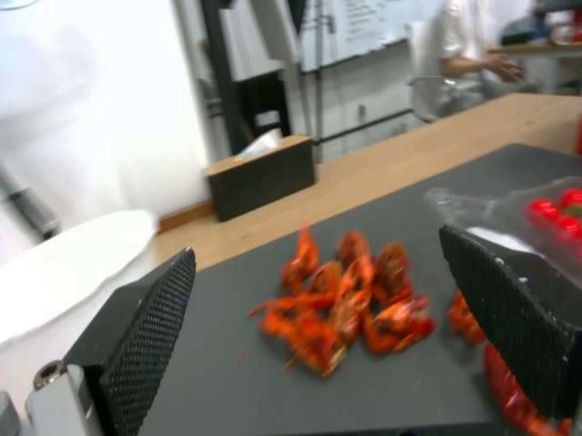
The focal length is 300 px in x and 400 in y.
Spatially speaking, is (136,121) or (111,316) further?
(136,121)

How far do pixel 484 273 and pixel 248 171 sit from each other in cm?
52.9

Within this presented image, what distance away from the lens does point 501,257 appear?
9.2 cm

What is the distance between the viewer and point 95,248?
0.420 m

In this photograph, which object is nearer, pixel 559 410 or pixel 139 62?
pixel 559 410

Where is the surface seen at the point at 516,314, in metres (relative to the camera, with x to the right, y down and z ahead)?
(0.064, 0.019, 0.082)

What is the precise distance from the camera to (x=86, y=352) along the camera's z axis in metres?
0.069

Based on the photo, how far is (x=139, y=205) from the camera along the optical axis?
62.1 cm

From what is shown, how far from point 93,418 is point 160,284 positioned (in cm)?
3.2

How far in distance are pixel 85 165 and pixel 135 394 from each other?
632 millimetres

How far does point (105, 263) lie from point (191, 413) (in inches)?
9.48

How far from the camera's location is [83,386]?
6.3cm

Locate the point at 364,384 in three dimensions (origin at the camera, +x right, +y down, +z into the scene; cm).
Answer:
(6.6, 10.9, 26.2)

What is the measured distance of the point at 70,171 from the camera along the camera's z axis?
1.871ft

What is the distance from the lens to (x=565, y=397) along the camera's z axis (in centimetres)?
7.0

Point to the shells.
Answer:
(345, 303)

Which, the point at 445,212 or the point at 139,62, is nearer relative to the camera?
the point at 445,212

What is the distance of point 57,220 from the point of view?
58.2 centimetres
